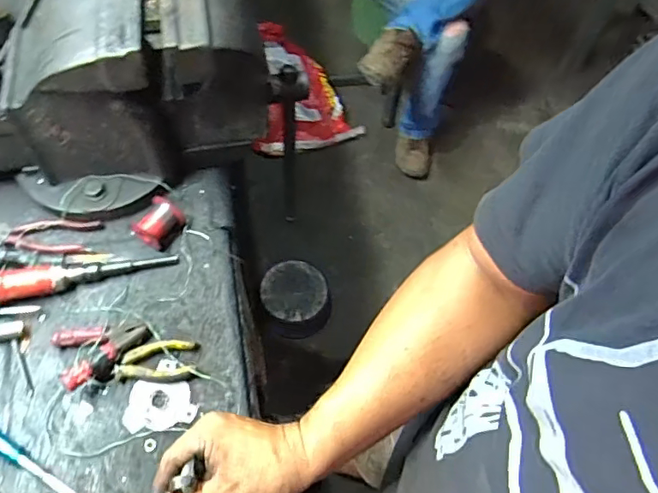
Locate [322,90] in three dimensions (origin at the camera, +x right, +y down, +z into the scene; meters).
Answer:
(-0.027, -0.609, 2.060)

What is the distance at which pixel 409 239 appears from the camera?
1884mm

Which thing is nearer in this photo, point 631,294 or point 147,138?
point 631,294

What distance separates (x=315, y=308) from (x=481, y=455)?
3.871 ft

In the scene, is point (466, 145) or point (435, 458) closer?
point (435, 458)

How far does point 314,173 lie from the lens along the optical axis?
190.7 cm

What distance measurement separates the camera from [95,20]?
57.2 centimetres

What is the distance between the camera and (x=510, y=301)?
440 mm

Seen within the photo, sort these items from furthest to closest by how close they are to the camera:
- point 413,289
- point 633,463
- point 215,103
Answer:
point 215,103
point 413,289
point 633,463

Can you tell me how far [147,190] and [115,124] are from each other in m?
0.114

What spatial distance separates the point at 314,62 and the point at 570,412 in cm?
203.6

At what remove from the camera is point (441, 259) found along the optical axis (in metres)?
0.470

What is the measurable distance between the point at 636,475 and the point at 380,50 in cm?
139.0

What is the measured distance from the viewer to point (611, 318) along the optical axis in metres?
0.264

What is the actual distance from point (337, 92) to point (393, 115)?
0.807 ft

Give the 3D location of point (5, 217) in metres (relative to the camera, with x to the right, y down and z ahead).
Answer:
(-0.477, -0.042, 0.742)

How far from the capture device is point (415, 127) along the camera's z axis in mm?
1924

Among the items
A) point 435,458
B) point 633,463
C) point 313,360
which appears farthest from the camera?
point 313,360

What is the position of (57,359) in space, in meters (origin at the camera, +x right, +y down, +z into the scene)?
(-0.346, 0.144, 0.649)

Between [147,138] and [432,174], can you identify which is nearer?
[147,138]

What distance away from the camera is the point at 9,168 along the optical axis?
2.291 ft

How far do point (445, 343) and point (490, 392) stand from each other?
0.180ft

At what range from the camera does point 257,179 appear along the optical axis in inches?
71.52
